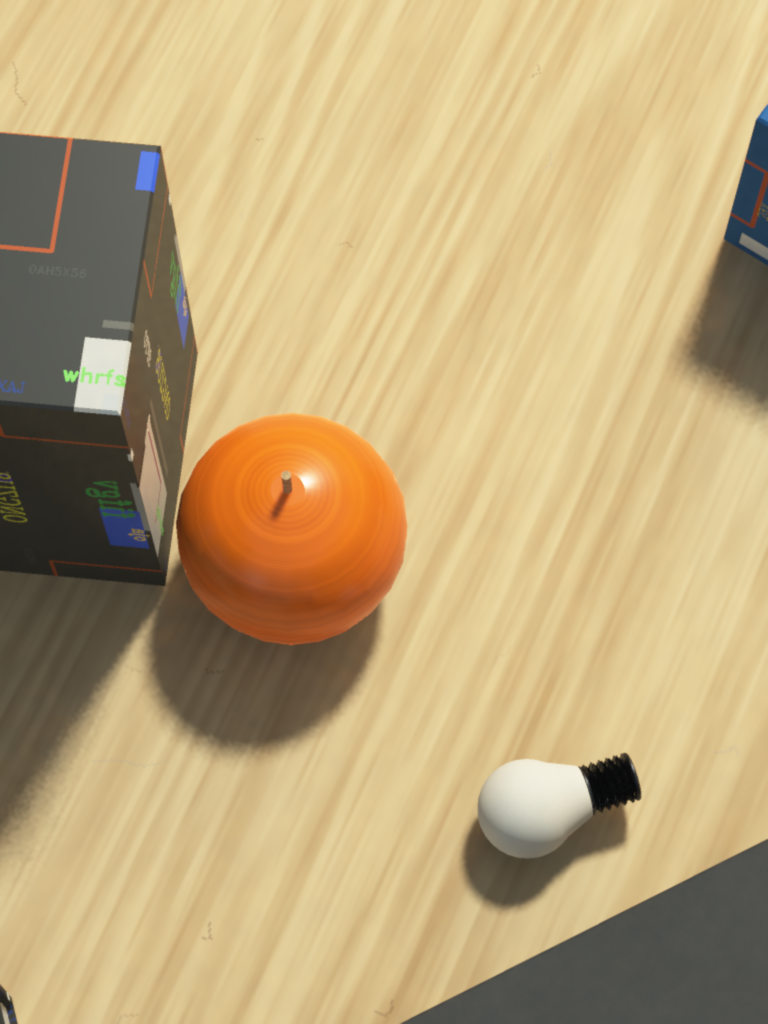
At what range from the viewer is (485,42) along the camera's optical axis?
751mm

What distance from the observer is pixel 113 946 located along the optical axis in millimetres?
651

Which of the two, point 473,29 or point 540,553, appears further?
point 473,29

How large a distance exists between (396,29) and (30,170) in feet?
0.631

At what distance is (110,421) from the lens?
577 mm

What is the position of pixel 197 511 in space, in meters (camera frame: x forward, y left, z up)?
(0.644, 0.049, 0.000)

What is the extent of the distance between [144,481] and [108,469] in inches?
0.77

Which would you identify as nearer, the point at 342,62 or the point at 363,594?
the point at 363,594

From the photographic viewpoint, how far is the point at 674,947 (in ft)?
2.062

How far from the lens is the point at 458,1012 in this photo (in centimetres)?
62.3

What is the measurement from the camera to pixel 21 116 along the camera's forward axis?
742 millimetres

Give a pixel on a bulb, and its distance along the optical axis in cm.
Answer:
[550,801], 63.9 cm

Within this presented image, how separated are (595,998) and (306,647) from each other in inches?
5.06

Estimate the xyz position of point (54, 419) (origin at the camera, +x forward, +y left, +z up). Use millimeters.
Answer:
(580, 78, 22)

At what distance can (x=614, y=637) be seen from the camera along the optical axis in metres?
0.681

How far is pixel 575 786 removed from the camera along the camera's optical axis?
64.4 centimetres

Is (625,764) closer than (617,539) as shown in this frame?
Yes

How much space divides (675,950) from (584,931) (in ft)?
0.078
